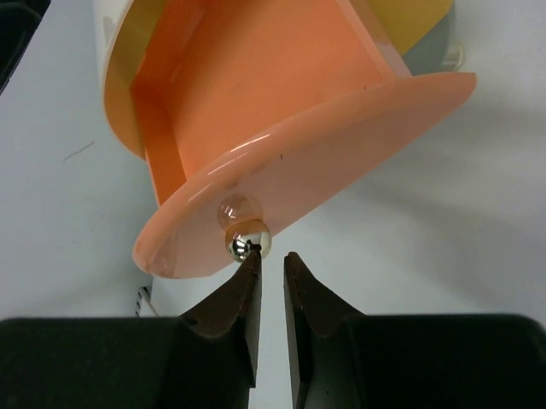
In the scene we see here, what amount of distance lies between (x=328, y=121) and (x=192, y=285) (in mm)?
607

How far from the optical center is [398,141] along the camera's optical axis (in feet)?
0.425

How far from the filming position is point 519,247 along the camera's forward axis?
0.813 ft

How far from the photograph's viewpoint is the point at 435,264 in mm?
296

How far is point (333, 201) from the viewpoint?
38.4cm

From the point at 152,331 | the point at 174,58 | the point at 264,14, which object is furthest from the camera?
the point at 174,58

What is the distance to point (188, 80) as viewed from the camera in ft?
0.843

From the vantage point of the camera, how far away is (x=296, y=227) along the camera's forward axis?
431mm

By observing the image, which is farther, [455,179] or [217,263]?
[455,179]

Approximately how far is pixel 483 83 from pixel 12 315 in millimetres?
950

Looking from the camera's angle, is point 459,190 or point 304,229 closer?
point 459,190

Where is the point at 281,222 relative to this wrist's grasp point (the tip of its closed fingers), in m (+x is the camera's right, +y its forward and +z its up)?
(0.004, 0.028, 0.014)

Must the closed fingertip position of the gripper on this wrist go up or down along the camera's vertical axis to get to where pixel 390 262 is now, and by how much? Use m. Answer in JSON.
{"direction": "down", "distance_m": 0.032}

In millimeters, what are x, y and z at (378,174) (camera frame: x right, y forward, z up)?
(100, 340, 35)

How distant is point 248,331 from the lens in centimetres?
7.9

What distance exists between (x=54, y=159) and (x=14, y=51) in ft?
1.734

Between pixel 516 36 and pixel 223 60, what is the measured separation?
0.718 ft

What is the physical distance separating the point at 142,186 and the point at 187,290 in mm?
291

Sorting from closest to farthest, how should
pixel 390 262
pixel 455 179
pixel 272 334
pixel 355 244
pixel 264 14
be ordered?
pixel 264 14 → pixel 455 179 → pixel 390 262 → pixel 355 244 → pixel 272 334

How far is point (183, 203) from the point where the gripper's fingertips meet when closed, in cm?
4.7

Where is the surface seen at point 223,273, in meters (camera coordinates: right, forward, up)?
(-0.094, 0.565, -0.108)

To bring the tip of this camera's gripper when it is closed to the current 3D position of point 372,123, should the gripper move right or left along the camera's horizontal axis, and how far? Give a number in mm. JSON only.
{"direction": "right", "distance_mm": 34}

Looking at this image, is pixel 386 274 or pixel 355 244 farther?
pixel 355 244

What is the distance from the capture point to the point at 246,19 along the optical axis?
0.200 metres

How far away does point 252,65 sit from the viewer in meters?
0.198

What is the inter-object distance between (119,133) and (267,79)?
11.3cm

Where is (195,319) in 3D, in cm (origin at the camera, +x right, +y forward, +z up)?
(-1.9, 7.6, -2.5)
